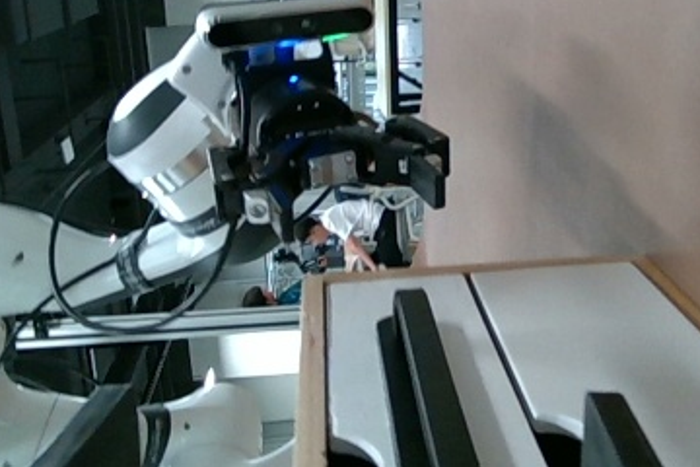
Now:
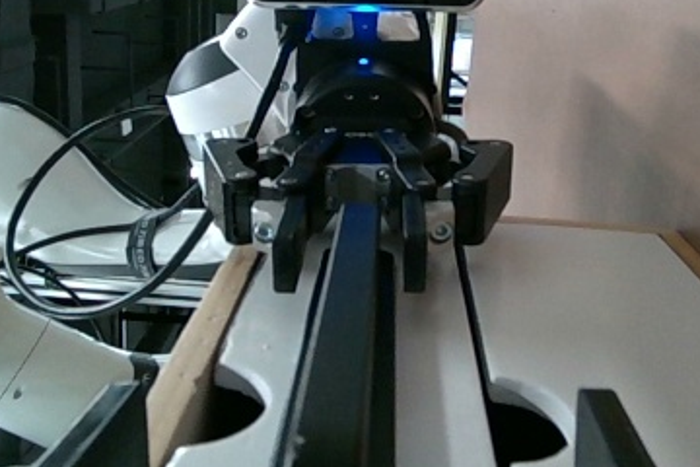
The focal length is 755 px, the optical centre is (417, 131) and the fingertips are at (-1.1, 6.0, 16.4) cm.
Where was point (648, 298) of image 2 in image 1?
[633, 324]
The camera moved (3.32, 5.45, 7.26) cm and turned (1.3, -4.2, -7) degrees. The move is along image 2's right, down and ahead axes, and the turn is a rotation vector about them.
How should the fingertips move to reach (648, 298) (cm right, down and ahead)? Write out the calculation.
Match in image 1: (633, 324)
Lens distortion: small
Corrected for the turn = (633, 324) rotated by (-1.3, 4.2, 7) degrees = (669, 376)
Parallax in y = 376 - 298 = 78 px
Pixels from centre = 376 - 131 = 245 px
Depth = (focal length * move down - pixels from centre * move ahead) / parallax = (755 * 5.45 - 245 * 7.26) / 78 = (4114.75 - 1778.7) / 78 = 2336.05 / 78 = 29.9 cm
Right of the camera = (x - centre x) * depth / focal length = (648 - 417) * 29.9 / 755 = 9.1 cm
Down from the camera = (y - centre y) * depth / focal length = (298 - 131) * 29.9 / 755 = 6.6 cm
From the fingertips = (right, down, depth) - fingertips = (9.1, 6.6, 29.9) - (-1.1, 6.0, 16.4) = (10.2, 0.6, 13.5) cm
Would the fingertips close on that exact spot? no
